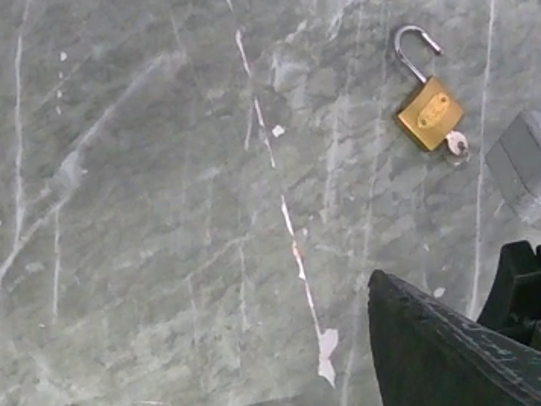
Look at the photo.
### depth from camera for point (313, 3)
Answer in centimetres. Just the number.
40.1

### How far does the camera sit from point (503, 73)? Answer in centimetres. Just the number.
44.7

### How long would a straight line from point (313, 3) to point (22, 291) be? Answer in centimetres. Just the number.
23.7

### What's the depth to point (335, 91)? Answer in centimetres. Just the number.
40.2

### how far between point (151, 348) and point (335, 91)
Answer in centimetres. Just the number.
18.6

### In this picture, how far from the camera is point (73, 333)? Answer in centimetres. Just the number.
33.7

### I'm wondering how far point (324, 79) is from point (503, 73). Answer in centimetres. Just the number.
13.0

